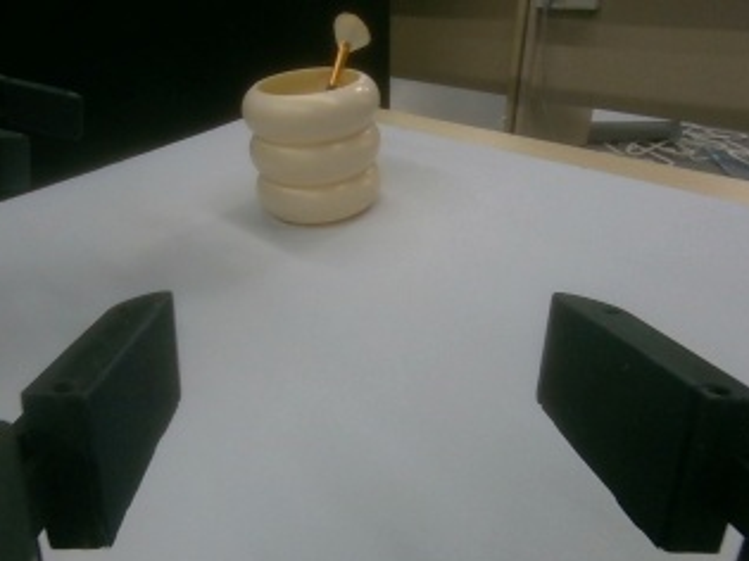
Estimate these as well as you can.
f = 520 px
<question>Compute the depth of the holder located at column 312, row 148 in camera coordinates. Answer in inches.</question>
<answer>approximately 14.5 inches</answer>
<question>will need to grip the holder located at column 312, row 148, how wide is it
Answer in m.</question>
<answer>approximately 0.097 meters</answer>
